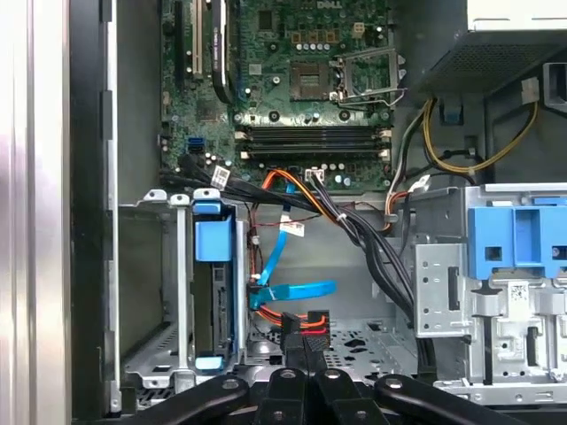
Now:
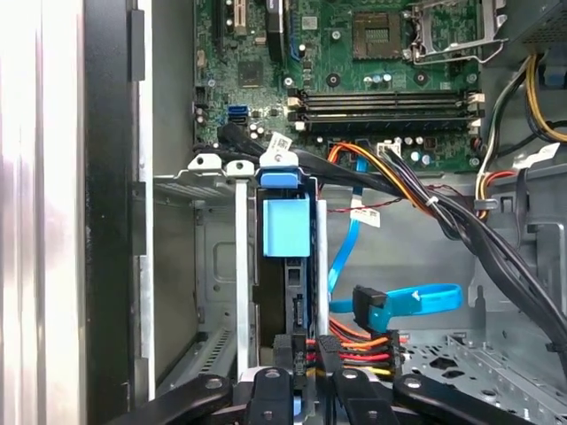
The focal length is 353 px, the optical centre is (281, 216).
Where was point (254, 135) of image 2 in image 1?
[209, 162]
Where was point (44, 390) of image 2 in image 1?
[35, 372]
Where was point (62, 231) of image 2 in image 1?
[50, 238]
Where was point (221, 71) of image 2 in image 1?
[183, 108]
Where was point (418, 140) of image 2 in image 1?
[340, 166]
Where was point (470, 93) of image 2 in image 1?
[382, 129]
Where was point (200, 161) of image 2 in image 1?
[152, 194]
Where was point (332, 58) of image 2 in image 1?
[273, 98]
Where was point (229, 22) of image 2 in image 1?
[188, 69]
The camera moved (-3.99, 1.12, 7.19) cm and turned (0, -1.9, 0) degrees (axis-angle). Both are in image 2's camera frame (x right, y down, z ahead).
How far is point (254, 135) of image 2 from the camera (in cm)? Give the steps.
Same point in image 1: (209, 162)
Lens distortion: small
With the camera's turn undone = (209, 162) rotated by (0, 1.9, 0) degrees = (221, 162)
Parallax in x = 221 - 254 = -33 px
Pixels from centre = 221 - 281 = -60 px
Depth = (focal length × move right - pixels from centre × move ahead) / parallax = (353 × (-3.99) - (-60) × 7.19) / (-33) = (-1408.47 - (-431.4)) / (-33) = -977.07 / (-33) = 29.6 cm
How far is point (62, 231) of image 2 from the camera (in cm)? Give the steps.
Same point in image 1: (50, 238)
Lens distortion: small
With the camera's turn undone = (50, 238) rotated by (0, 1.9, 0) degrees = (66, 238)
Parallax in y = 238 - 231 = 7 px, too small to triangulate
Depth by eye ≈ 32.5 cm
